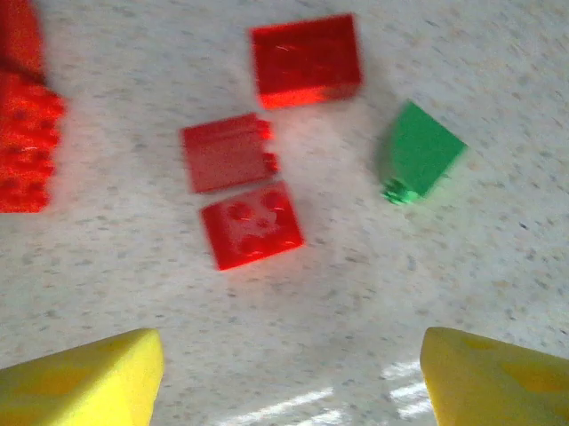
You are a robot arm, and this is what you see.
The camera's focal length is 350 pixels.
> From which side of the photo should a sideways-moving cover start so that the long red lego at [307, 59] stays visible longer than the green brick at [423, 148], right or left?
right
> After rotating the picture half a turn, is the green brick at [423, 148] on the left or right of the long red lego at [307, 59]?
left
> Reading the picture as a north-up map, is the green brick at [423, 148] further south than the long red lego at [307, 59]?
yes
